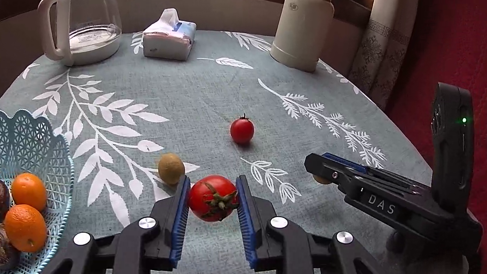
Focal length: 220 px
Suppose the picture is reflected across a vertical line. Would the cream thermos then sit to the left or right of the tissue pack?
left

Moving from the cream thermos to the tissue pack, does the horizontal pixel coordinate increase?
no

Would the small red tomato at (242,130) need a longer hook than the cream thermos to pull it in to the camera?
no

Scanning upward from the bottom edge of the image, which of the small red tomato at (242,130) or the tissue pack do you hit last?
the tissue pack

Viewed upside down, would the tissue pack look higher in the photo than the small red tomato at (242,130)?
no

